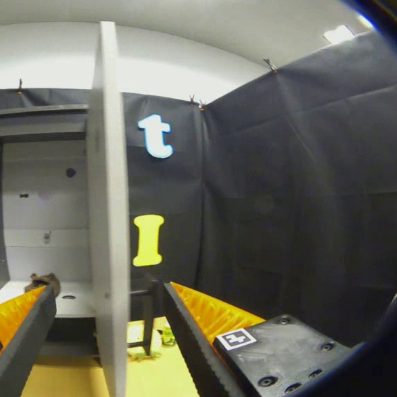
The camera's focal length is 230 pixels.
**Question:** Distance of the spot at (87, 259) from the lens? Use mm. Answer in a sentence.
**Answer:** Looking through the camera, the spot at (87, 259) is about 746 mm away.

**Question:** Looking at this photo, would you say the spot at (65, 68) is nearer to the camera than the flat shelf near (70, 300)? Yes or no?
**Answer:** No.

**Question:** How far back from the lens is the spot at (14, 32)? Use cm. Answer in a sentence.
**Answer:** From where the picture was taken, the spot at (14, 32) is about 69.1 cm away.

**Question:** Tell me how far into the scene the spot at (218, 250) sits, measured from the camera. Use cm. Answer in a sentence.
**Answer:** The estimated depth of the spot at (218, 250) from the camera is 128.8 cm.

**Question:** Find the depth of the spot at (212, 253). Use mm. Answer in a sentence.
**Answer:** The spot at (212, 253) has a depth from the camera of 1287 mm.

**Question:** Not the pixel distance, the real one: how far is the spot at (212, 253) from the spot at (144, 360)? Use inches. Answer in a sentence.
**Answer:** The actual distance between the spot at (212, 253) and the spot at (144, 360) is close to 31.3 in.

